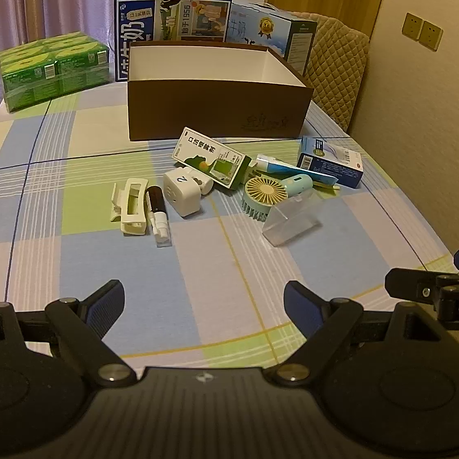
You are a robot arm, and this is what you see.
### How wide is the green carton at pixel (212, 157), so I know how far to open the claw? A rough figure will do.
5 cm.

### Next, the distance between the blue carton at pixel (332, 161) and the table at pixel (56, 261). A rough figure will do.
45 cm.

### What's the range from the camera to the table at pixel (56, 261)? A rough figure will do.
35 cm.

### Tell me which of the white clip at pixel (132, 205) and the brown box at pixel (216, 110) sits nearer to the lens.
The white clip.

### Is it the green carton at pixel (212, 157) or the white plug at pixel (183, 192) that's farther from the camera?
The green carton.

### I want to know how far the small bottle at pixel (157, 212) is from the camera. A rough figure will do.
39 cm.

